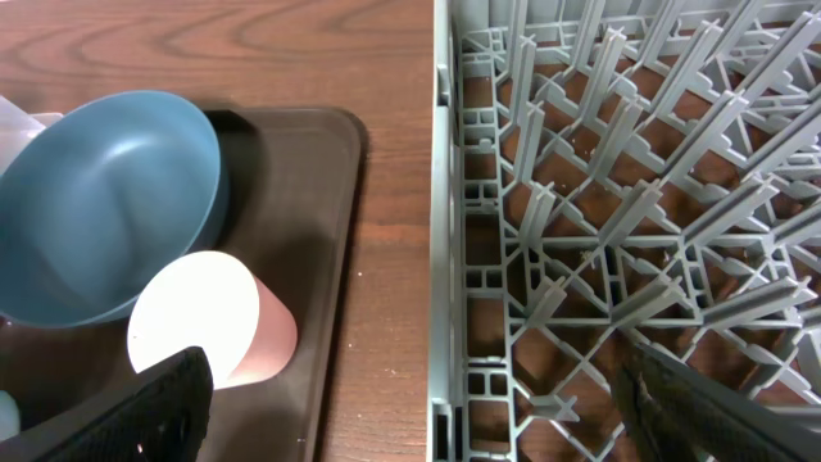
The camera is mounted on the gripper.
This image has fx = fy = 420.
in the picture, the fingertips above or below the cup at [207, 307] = below
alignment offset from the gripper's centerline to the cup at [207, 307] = left by 10.9cm, then down by 6.1cm
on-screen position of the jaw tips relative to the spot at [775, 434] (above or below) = above
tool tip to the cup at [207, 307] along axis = 11.5cm
